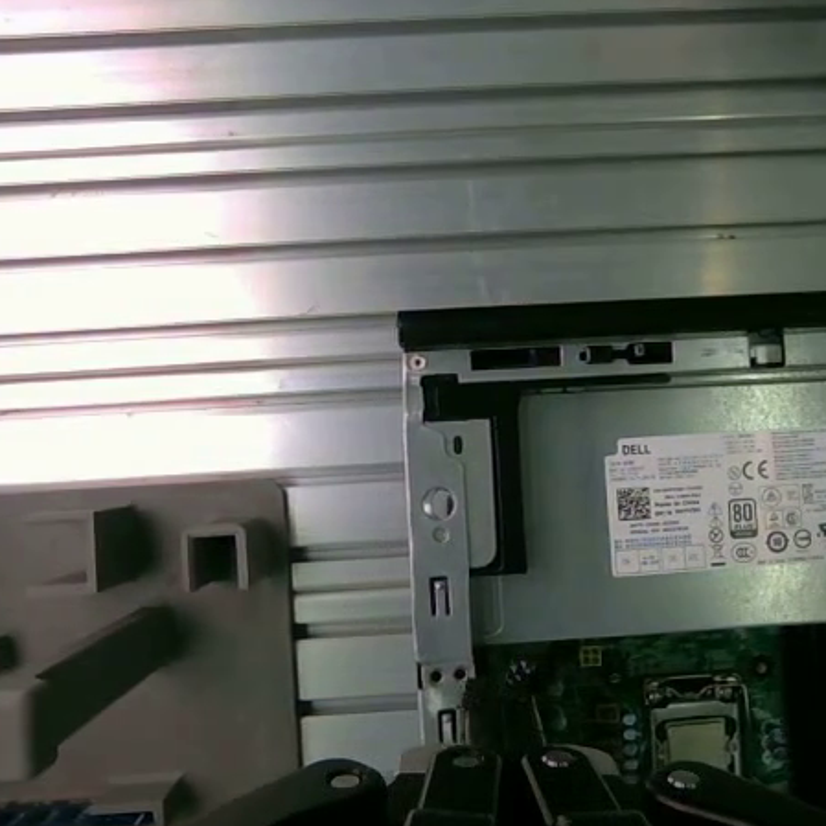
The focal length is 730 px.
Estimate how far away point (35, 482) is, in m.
0.377
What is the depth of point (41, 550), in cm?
36.9
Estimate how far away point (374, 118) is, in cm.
38.8
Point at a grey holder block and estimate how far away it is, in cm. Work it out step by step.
Location: (105, 536)
Opposite edges: (83, 511), (89, 593)
Span in the image = √((89 - 83)² + (593 - 511)²) = 82 px
Real span ≈ 3.8 cm
Depth = focal length · real span / span in the image = 730 · 3.8 / 82 = 33.8 cm
